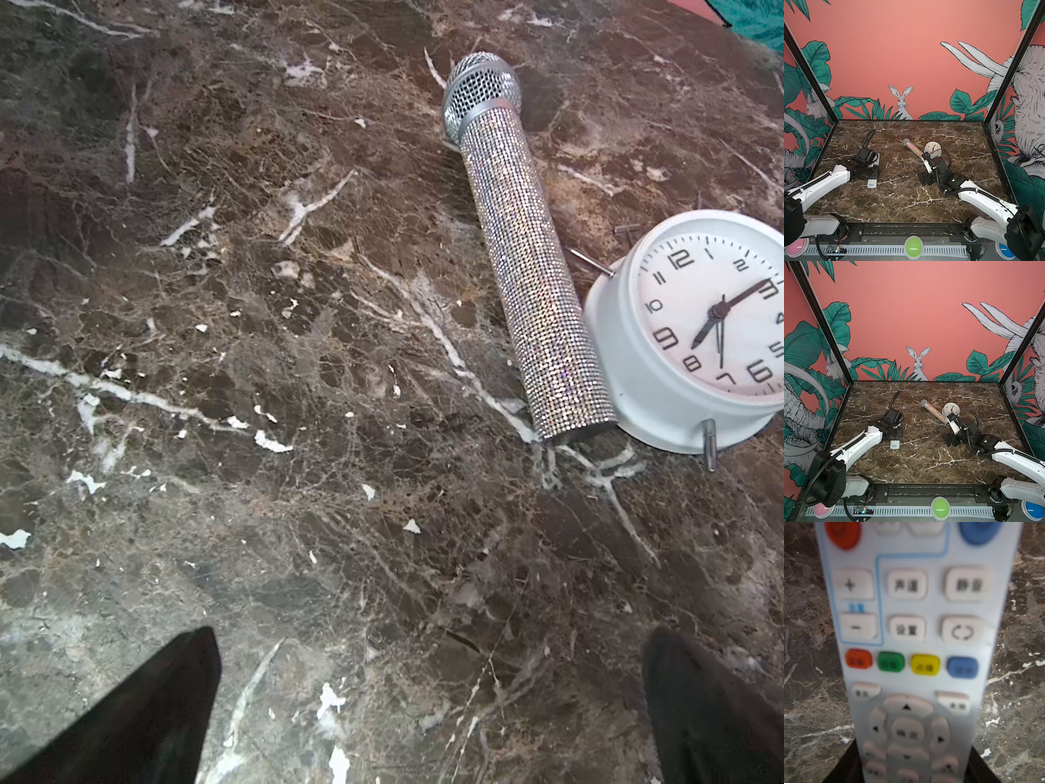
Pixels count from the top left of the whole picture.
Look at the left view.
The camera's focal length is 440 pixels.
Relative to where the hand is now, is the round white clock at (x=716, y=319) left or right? right
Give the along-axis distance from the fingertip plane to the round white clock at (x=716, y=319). 5.9 inches
